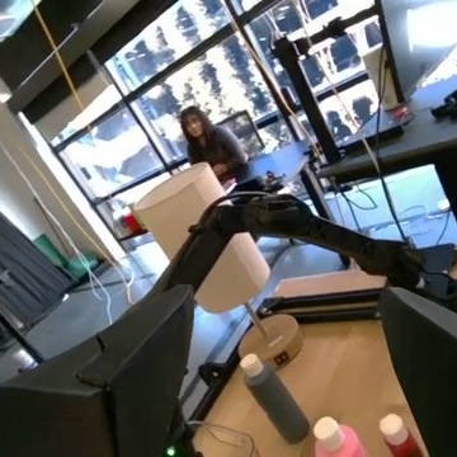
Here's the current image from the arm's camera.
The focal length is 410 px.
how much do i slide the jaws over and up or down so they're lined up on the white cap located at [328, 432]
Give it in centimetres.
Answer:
7.3 to the right, 29.3 down
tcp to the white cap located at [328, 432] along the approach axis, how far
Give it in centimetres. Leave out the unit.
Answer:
24.1
